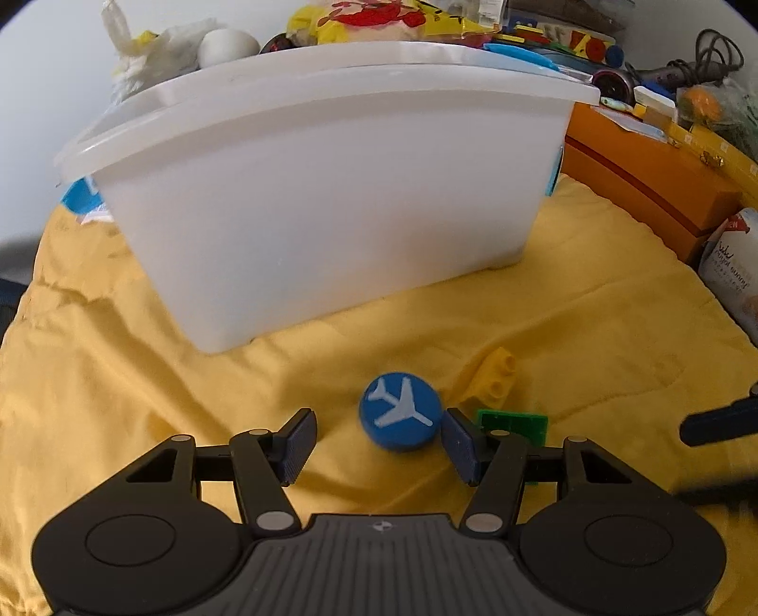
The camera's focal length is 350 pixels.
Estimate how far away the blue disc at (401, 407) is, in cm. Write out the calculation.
Physical size ~ 3.6 cm
Opposite edges: (382, 447), (417, 377)
Size in the image = sqrt((417 - 382)**2 + (447 - 377)**2) = 78 px
Depth = focal length * physical size / size in the image = 350 * 3.6 / 78 = 16.2 cm
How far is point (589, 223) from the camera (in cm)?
27.6
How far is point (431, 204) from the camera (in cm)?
17.0
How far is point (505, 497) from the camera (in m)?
0.066
